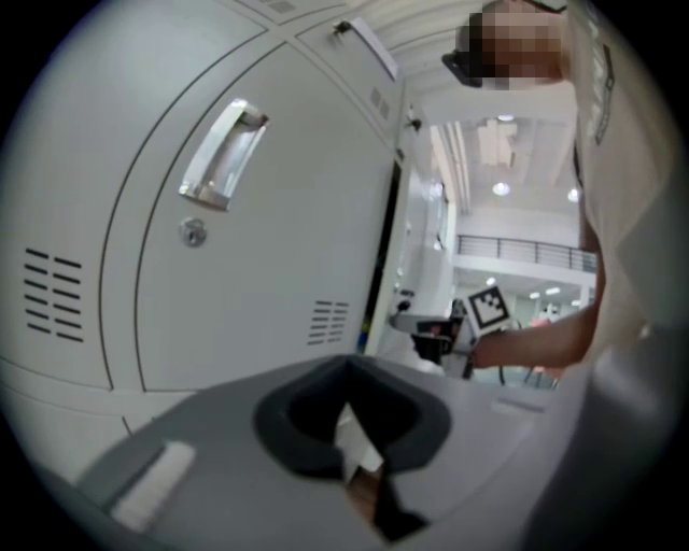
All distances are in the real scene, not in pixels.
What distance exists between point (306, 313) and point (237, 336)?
0.082m

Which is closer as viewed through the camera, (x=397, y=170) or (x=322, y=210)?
(x=322, y=210)

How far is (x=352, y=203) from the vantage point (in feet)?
0.761

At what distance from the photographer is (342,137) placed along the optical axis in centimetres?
19.7

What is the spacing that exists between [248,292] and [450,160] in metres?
5.566

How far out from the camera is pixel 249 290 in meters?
0.142

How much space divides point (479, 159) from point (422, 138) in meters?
5.575

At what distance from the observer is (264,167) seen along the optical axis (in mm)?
132

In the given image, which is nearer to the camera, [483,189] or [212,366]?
[212,366]

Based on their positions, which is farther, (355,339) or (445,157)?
(445,157)

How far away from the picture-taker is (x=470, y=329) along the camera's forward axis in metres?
0.187

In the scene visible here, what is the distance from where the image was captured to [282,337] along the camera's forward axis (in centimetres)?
17.3

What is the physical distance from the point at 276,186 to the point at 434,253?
480 millimetres

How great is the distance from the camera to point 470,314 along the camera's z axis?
0.623 ft

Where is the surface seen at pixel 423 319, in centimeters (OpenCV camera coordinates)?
(12.3, 6.7, 24.4)

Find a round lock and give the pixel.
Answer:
(194, 230)

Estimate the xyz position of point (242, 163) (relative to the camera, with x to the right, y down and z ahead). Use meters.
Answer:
(-0.095, -0.105, 0.117)

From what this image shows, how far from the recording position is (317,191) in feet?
0.601

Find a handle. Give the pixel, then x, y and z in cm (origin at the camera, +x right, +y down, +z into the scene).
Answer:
[221, 151], at (-10.9, -10.9, 9.9)
